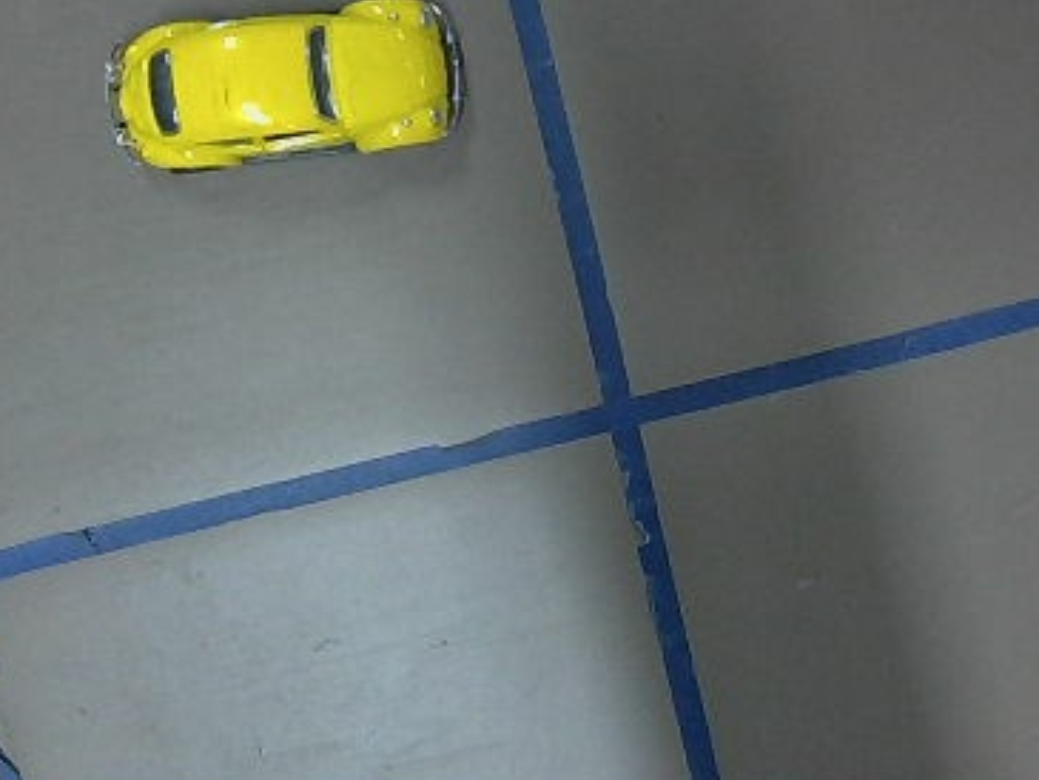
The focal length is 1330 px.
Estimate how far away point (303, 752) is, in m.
0.43
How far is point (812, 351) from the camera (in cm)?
41.8
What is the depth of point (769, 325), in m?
0.42
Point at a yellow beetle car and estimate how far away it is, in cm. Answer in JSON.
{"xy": [209, 92], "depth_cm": 38.4}
